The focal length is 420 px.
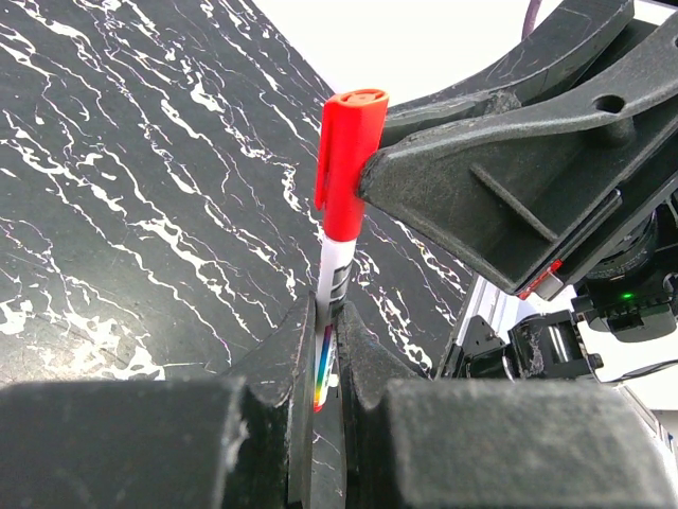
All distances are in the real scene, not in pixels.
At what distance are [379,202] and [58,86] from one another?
1.267 feet

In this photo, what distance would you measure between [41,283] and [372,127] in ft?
0.936

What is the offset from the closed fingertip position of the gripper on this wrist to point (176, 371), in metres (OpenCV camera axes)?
(-0.115, 0.067, 0.162)

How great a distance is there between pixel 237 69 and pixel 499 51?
352 millimetres

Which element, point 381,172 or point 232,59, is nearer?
point 381,172

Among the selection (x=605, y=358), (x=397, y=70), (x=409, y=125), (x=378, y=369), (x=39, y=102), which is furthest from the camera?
(x=397, y=70)

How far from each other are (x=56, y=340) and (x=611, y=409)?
1.051ft

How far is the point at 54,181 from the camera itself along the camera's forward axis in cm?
32.2

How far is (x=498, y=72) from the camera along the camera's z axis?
13.7 centimetres

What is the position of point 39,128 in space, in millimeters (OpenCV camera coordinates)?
(-238, -104, 335)

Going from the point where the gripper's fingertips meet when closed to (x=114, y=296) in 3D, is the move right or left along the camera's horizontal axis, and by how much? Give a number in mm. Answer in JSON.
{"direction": "left", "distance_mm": 161}

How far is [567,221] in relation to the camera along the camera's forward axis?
0.454 ft

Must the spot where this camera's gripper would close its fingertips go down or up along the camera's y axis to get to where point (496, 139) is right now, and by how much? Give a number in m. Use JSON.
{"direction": "up", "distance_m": 0.050}

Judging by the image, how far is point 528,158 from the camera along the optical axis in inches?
5.04

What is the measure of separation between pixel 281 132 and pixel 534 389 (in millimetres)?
519

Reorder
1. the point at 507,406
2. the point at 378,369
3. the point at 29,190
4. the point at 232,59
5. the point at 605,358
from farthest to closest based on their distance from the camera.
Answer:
the point at 232,59
the point at 605,358
the point at 29,190
the point at 378,369
the point at 507,406

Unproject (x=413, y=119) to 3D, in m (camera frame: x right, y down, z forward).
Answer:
(0.023, -0.038, 0.114)

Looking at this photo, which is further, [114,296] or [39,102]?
[39,102]

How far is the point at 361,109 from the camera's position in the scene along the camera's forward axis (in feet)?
0.310

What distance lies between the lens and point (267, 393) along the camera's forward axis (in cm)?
7.0

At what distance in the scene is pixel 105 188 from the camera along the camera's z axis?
0.346 m

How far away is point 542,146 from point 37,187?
34.4 centimetres

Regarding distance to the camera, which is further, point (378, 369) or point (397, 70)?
point (397, 70)

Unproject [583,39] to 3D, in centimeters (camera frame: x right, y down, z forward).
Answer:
(8.4, -7.2, 13.7)

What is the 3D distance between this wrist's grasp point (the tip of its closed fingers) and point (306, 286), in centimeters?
27.9

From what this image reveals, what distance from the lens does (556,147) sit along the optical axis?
132 mm

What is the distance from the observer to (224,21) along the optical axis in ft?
1.828
